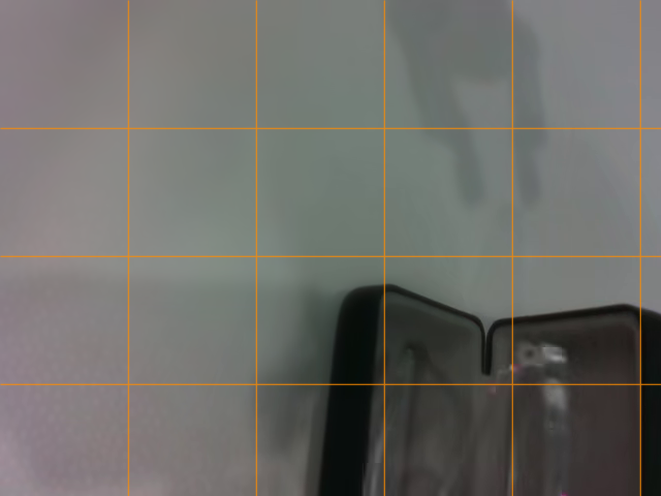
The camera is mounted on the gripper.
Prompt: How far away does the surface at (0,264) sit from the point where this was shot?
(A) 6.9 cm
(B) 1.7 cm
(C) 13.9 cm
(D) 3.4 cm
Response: C

